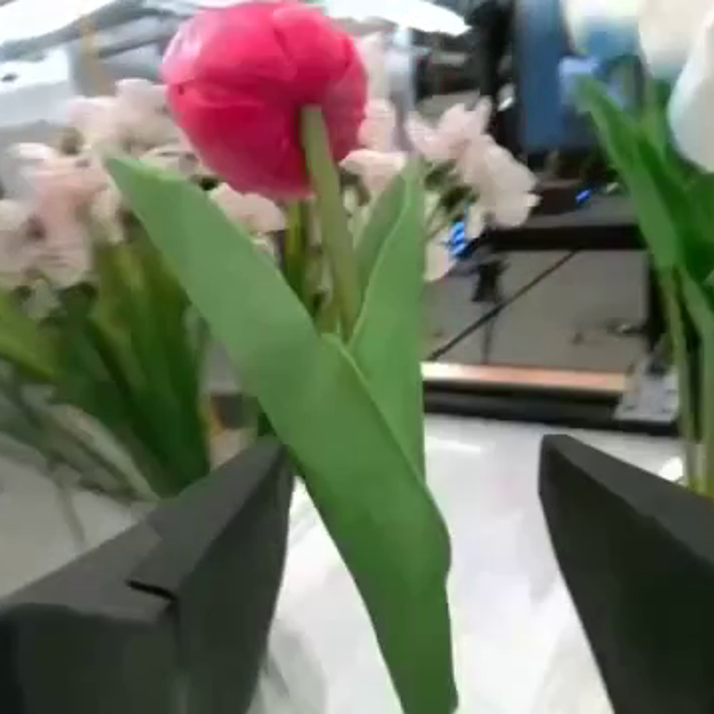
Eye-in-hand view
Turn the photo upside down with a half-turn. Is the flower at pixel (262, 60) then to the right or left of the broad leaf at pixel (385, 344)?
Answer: right
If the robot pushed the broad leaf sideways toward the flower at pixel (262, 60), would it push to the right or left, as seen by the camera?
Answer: left
